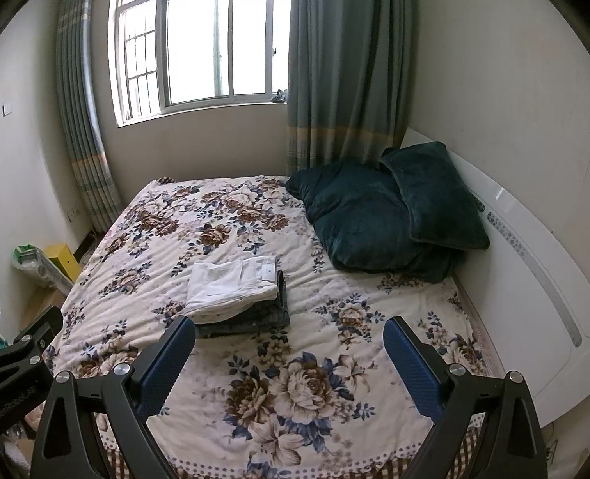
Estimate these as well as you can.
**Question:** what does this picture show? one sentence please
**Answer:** an open black gripper in front of a flowery bed with folded fabric and dark teal pillows on it, in a room with a curtained window.

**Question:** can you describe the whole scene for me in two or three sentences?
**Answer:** it's a bedroom with a bed covered in a cream bedspread with big brown and blue flowers, with folded white and dark fabric in the middle and dark teal pillows or bedding piled by the white headboard on the right. behind the bed there's a bright window with grey-blue curtains, and a yellow box-like item and a plastic bag sit by the left wall. black gripper jaws stick up from the bottom of the view.

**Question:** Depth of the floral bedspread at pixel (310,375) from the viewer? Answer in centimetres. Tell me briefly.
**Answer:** The floral bedspread at pixel (310,375) sits about 60.4 cm away.

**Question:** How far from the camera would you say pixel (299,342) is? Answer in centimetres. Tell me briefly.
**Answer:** Approximately 69.4 cm.

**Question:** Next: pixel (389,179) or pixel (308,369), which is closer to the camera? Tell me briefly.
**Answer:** Pixel (308,369) is nearer.

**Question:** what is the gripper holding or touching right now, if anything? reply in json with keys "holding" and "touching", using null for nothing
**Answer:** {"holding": null, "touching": null}

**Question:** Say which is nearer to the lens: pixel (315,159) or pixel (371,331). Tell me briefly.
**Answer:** Pixel (371,331) is closest.

